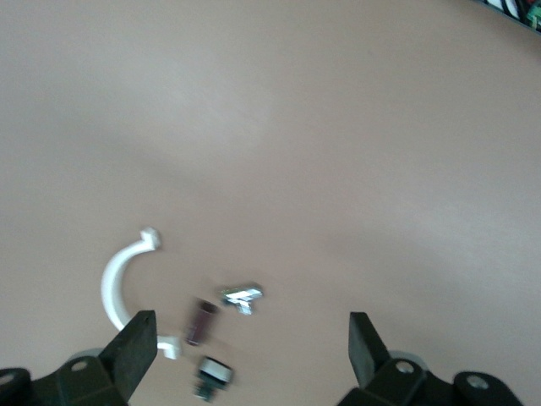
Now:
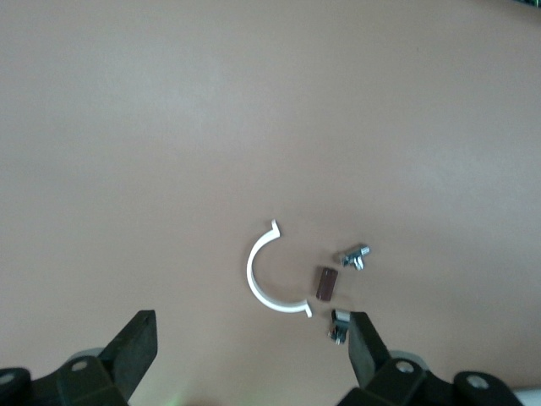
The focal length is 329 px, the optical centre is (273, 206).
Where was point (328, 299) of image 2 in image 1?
[201, 342]
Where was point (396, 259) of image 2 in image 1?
[293, 313]
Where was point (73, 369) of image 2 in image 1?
on the gripper
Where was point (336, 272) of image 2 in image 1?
[216, 311]
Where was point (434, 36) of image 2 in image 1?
[393, 44]
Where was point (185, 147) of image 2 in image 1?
[69, 116]
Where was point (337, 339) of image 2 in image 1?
[201, 395]
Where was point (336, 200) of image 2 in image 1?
[233, 221]
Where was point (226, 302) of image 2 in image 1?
[80, 314]
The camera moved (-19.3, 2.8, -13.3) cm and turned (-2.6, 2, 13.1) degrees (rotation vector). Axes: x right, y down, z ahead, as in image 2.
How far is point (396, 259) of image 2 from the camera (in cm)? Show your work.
In image 1: (293, 313)
Lens distortion: small
With the camera's turn undone = (293, 313) rotated by (2.6, -2, -13.1) degrees = (303, 291)
Disparity in x = 303 − 396 = -93 px
Pixels from centre = 303 − 273 = 30 px
Depth = (focal length × move right − pixels from centre × move ahead) ÷ disparity = (329 × (-19.3) − 30 × (-13.3)) ÷ (-93) = (-6349.7 − (-399)) ÷ (-93) = -5950.7 ÷ (-93) = 64.0 cm
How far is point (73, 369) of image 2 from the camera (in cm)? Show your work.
In image 1: it moves with the camera, so can't triangulate
Depth ≈ 10.2 cm
